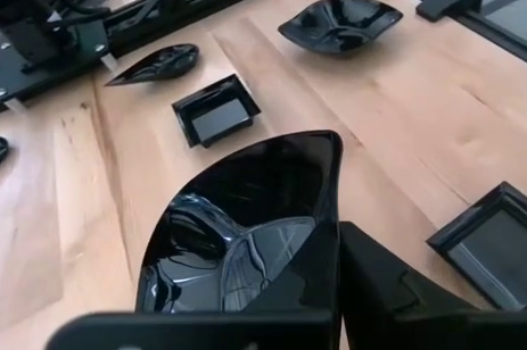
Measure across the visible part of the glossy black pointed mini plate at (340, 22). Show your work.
Physical span ~ 8.8 cm
Edge pixels: (294, 42), (387, 5)
Apparent span = sqrt((387 - 294)**2 + (42 - 5)**2) = 100 px
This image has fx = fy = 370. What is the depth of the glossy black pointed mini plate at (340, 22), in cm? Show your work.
Depth = focal length * physical span / apparent span = 370 * 8.8 / 100 = 32.6 cm
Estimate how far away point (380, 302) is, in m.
0.062
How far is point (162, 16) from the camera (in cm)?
41.5
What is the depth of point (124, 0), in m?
0.477
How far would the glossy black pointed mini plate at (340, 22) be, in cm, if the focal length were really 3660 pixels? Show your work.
Depth = focal length * physical span / apparent span = 3660 * 8.8 / 100 = 322.1 cm
